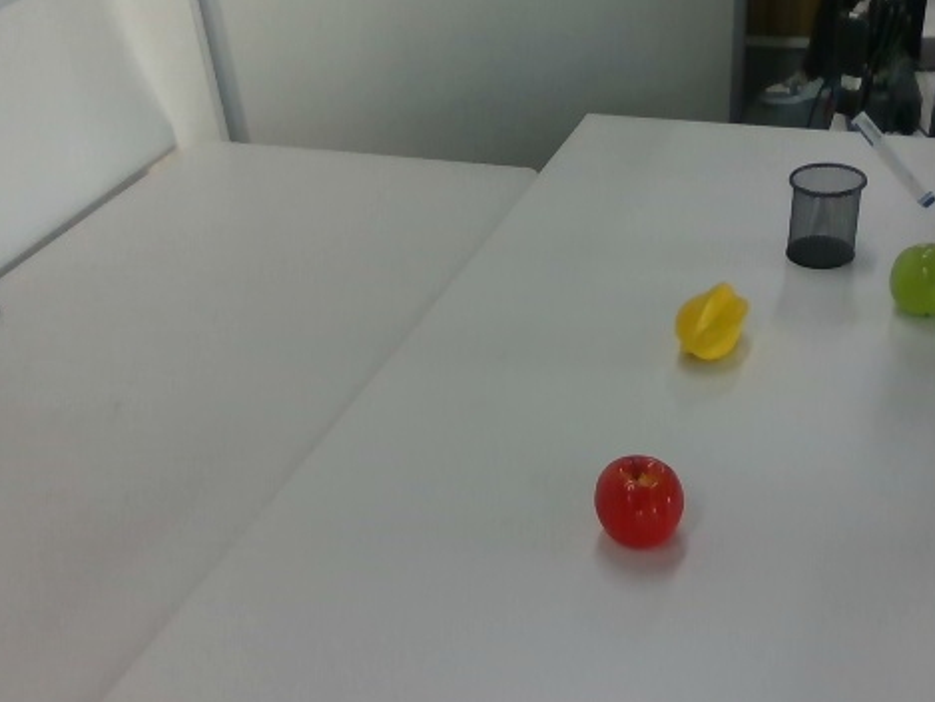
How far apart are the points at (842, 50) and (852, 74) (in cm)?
3.4
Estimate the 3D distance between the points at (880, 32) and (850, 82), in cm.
5.3
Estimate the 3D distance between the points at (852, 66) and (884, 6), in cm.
5.9
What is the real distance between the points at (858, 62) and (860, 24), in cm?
4.1
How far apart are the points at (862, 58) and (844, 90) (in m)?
0.045
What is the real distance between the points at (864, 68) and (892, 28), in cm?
5.5
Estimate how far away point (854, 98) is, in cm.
117.5
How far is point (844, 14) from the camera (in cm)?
111.1
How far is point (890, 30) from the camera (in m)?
1.162
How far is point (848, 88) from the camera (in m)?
1.171
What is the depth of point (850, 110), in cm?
118.4
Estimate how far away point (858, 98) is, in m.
1.176
